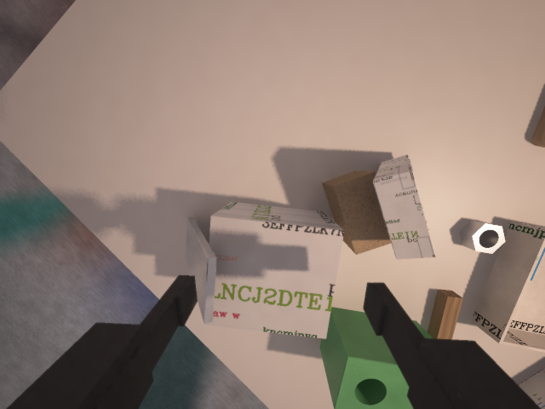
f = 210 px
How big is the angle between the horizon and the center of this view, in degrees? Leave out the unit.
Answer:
80
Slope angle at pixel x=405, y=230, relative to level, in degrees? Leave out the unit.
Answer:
30
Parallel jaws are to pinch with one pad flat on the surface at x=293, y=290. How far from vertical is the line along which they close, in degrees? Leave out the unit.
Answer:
0
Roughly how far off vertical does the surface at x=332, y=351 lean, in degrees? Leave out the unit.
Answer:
0
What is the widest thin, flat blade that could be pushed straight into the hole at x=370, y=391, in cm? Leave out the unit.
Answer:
2.4
